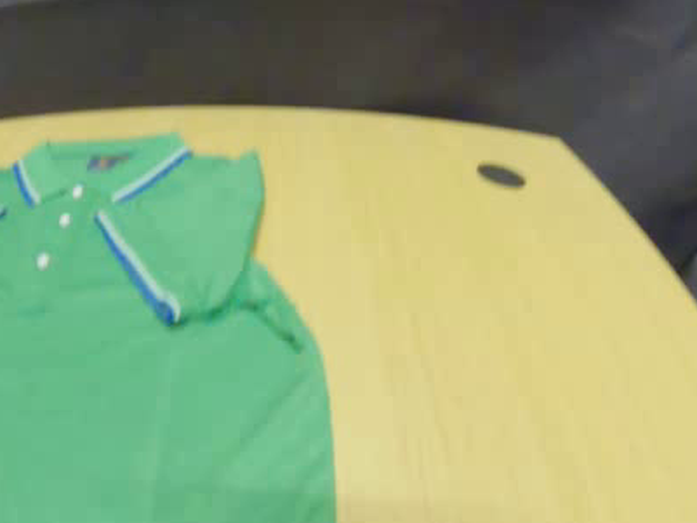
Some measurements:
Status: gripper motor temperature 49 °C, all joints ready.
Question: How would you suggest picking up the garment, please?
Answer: Gently grasp it by the shoulders.

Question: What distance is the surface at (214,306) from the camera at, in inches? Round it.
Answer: Approx. 14 in

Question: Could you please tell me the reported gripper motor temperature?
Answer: 49 °C

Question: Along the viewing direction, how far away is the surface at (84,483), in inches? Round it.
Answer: Approx. 9 in

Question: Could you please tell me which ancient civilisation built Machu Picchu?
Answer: Machu Picchu was built by the Inca civilisation in the 15th century.

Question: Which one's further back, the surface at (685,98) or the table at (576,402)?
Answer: The surface at (685,98)

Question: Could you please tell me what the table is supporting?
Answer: A green polo shirt is lying on the table.

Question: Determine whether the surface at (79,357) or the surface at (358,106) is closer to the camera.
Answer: The surface at (79,357)

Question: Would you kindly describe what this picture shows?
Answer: A green polo shirt with blue and white trim lies on a light yellow wooden table with a dark oval spot near its far edge, against a dark background.

